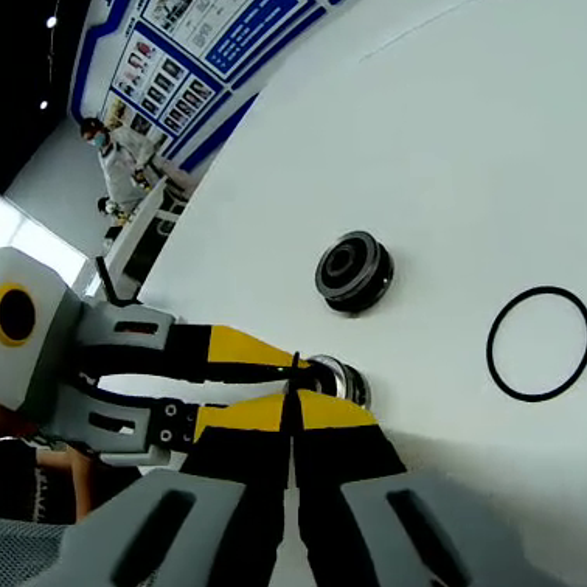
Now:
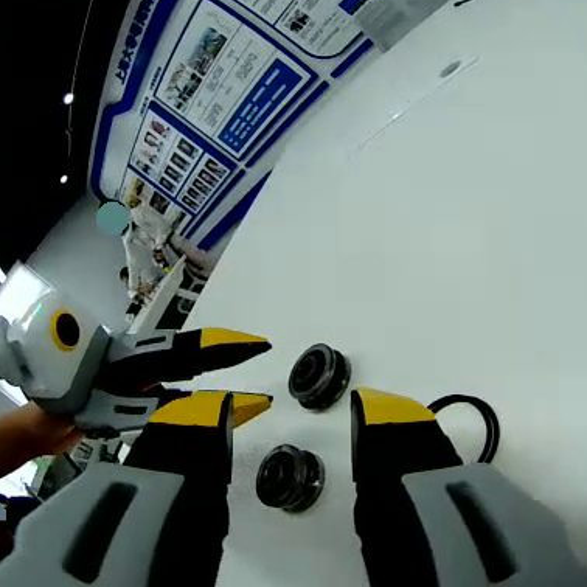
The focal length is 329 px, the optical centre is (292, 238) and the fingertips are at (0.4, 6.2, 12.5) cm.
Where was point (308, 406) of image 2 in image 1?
[342, 307]
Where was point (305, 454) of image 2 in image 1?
[347, 368]
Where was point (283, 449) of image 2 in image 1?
[318, 360]
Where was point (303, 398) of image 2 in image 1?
[338, 296]
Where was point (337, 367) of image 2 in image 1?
[381, 261]
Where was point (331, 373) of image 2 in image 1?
[374, 267]
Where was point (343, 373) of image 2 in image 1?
[387, 270]
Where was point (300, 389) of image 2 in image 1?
[333, 285]
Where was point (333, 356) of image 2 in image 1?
[376, 247]
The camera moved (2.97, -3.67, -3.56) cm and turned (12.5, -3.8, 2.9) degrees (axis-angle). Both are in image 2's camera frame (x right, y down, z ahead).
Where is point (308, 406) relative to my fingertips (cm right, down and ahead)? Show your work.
Same point in image 1: (342, 307)
Lens distortion: noticeable, but triangulation still works here
Corrected for the turn = (342, 307) rotated by (-12.5, 3.8, -2.9) degrees = (375, 385)
Parallax in x = 375 - 308 = 67 px
Pixels from centre = 375 - 292 = 83 px
Depth = (focal length * move right - pixels from centre * move ahead) / parallax = (329 * 2.97 - 83 * (-3.56)) / 67 = (977.13 - (-295.48)) / 67 = 1272.61 / 67 = 19.0 cm
Right of the camera ≈ 1.0 cm
Down from the camera ≈ 10.7 cm
From the fingertips = (right, down, depth) - fingertips = (1.0, 10.7, 19.0) - (0.4, 6.2, 12.5) = (0.6, 4.5, 6.5) cm
Between the fingers? no
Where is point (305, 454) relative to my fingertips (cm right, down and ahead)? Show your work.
Same point in image 1: (347, 368)
Lens distortion: noticeable, but triangulation still works here
Corrected for the turn = (347, 368) rotated by (-12.5, 3.8, -2.9) degrees = (387, 459)
Parallax in x = 387 - 305 = 82 px
Pixels from centre = 387 - 292 = 95 px
Depth = (focal length * move right - pixels from centre * move ahead) / parallax = (329 * 2.97 - 95 * (-3.56)) / 82 = (977.13 - (-338.2)) / 82 = 1315.33 / 82 = 16.0 cm
Right of the camera ≈ 0.8 cm
Down from the camera ≈ 12.4 cm
From the fingertips = (right, down, depth) - fingertips = (0.8, 12.4, 16.0) - (0.4, 6.2, 12.5) = (0.4, 6.2, 3.5) cm
Between the fingers? no
